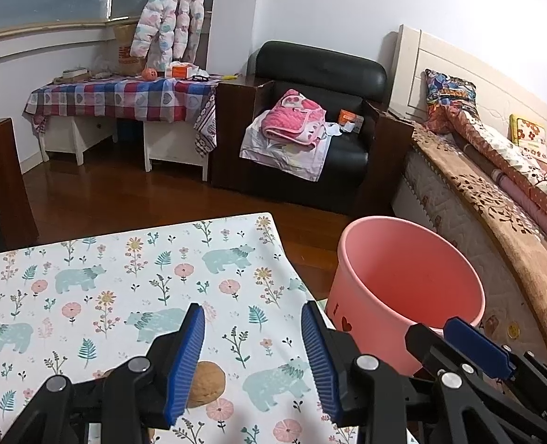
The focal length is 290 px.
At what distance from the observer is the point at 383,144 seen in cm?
121.4

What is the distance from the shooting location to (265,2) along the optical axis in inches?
59.42

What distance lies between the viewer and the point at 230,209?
135.2cm

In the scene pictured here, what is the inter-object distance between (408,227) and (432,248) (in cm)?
5.4

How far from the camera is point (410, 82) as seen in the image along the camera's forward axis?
5.032 ft

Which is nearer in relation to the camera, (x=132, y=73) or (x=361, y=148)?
(x=361, y=148)

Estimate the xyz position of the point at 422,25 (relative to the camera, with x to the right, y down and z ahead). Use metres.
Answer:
(1.019, -1.328, 1.416)

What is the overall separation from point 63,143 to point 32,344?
71.62 inches

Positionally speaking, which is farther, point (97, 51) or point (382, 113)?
point (97, 51)

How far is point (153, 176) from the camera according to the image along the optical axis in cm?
151.8

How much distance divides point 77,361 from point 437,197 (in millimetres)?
1112

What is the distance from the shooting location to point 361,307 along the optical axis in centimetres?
29.9

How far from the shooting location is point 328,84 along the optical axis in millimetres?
1562

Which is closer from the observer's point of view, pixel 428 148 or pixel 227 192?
pixel 428 148

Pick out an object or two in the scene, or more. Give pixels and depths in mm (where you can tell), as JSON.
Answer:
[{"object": "checked side table", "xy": [122, 98], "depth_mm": 1252}, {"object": "bed", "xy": [515, 211]}, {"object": "pink bucket", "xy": [407, 286], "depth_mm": 463}]

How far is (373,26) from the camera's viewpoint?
1.50 m

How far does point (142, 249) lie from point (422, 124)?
184.9cm

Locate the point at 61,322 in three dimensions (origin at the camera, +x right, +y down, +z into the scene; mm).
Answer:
(-217, 101, 224)
